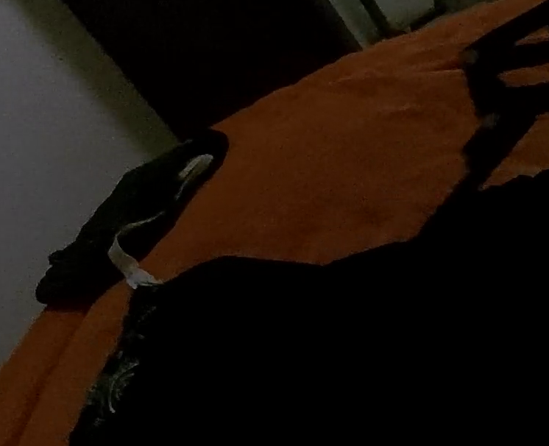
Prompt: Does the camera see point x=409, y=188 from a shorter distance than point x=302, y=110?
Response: Yes

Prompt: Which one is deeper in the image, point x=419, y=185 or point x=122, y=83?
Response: Point x=122, y=83

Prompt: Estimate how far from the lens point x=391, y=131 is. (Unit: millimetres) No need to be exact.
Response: Approximately 548 mm

